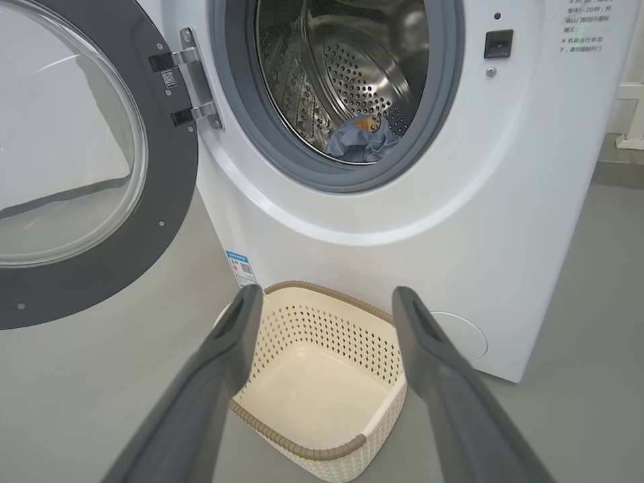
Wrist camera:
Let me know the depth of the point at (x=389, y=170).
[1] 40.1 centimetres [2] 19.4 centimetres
1
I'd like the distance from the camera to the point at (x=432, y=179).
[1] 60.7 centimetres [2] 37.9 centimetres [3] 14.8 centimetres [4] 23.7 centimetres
2
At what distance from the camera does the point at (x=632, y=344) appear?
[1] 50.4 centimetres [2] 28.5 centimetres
1
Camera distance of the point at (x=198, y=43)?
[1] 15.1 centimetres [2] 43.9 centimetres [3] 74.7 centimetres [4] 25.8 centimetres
2
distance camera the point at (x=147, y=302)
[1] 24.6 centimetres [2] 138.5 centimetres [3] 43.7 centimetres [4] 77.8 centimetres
4
